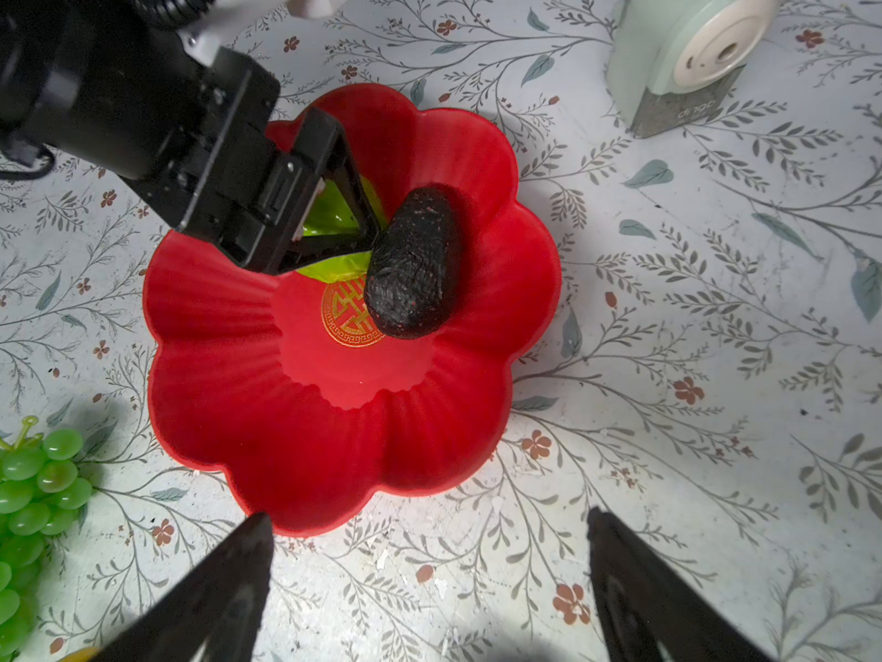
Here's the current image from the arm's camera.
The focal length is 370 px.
Q1. gripper cam: up or down to line up with the pale green sharpener?
A1. up

Q2. Where's the pale green sharpener relative to the claw, left or right?
A2. right

Q3. What's the along-axis gap between the gripper tips and the red flower-shaped fruit bowl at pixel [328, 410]? Measure in inches. Round it. Leave out the unit.
A3. 5

Q4. What is the forward (approach-axis) distance from the jaw tips to the pale green sharpener? Measure in inches. Round it. Leave out the unit.
A4. 7

